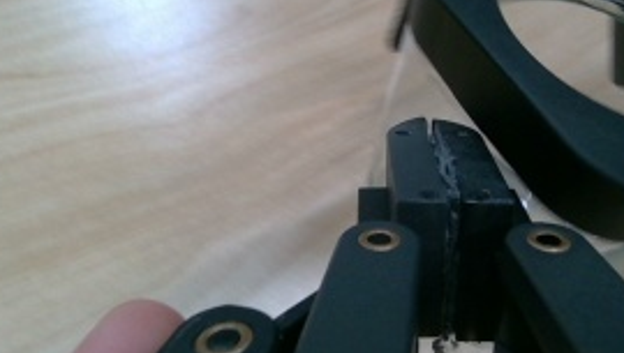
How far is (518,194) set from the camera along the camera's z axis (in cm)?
8.5

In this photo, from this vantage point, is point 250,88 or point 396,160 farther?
point 250,88

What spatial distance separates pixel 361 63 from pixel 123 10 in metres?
0.095

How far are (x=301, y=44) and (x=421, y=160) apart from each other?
0.398ft

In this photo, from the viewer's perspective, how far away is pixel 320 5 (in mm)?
218

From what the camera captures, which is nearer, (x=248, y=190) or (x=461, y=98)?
(x=461, y=98)

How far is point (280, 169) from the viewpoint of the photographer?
0.545 ft

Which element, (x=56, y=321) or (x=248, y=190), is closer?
(x=56, y=321)

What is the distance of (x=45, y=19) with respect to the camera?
19.8 centimetres

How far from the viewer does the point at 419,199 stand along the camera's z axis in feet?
0.265

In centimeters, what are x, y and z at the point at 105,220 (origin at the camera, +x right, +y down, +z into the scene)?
(-5.8, 1.2, 15.2)

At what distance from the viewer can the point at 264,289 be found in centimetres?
14.3

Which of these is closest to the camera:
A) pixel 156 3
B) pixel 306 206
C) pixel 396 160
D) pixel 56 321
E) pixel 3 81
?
pixel 396 160

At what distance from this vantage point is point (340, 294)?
0.213 ft

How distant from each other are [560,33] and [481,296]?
7.41 inches

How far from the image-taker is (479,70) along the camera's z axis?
89mm

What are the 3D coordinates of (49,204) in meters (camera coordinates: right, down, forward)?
(-0.074, 0.008, 0.154)

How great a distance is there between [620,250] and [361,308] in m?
0.135

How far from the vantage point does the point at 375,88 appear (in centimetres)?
19.1

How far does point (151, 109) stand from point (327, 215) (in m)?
0.071

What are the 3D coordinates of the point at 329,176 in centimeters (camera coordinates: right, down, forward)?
(0.6, 0.0, 16.6)

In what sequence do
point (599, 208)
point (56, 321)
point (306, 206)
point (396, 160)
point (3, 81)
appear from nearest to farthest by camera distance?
1. point (599, 208)
2. point (396, 160)
3. point (56, 321)
4. point (306, 206)
5. point (3, 81)
